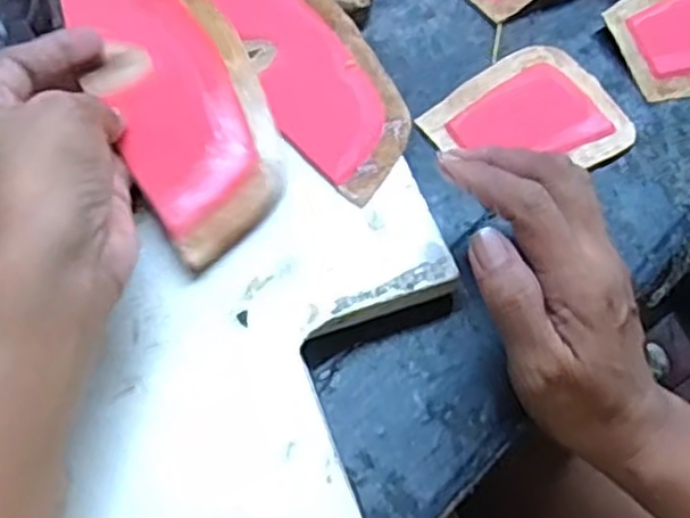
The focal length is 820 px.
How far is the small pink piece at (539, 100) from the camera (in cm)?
43.7
